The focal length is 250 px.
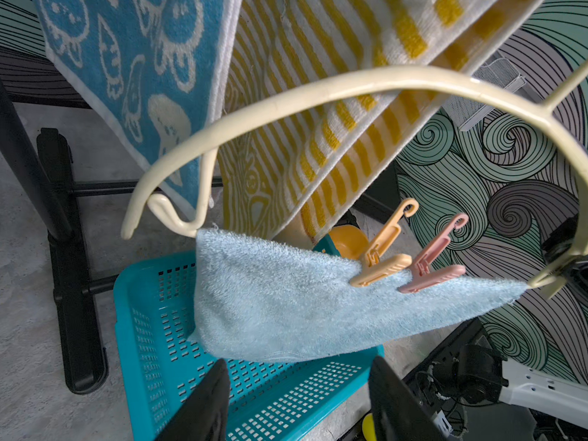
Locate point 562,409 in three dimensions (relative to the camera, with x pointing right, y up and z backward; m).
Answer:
(0.435, -0.287, -0.382)

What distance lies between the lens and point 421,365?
1.846 feet

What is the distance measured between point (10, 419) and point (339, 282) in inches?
15.67

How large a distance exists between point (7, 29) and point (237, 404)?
660 mm

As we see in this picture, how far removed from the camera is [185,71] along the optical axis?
139 mm

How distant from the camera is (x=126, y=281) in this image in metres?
0.301

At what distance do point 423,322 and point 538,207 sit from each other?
618 mm

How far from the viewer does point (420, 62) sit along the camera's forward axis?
0.332ft

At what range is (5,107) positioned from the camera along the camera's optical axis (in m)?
0.217

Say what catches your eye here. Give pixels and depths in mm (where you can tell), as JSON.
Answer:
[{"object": "orange clothespin", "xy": [382, 269], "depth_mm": 172}, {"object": "cream hanger", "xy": [372, 80]}, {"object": "pink clothespin", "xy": [436, 277], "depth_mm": 190}, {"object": "pale-blue towel", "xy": [295, 298], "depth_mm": 216}]

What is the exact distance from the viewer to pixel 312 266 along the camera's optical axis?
0.180 m

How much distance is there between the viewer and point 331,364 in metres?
0.434

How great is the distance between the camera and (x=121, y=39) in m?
0.197

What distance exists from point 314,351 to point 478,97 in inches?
11.85

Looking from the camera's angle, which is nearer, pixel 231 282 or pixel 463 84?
pixel 463 84

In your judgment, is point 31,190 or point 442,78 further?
point 31,190

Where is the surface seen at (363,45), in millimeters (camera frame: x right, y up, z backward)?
(31, 74, -112)

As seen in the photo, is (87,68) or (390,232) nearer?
(390,232)
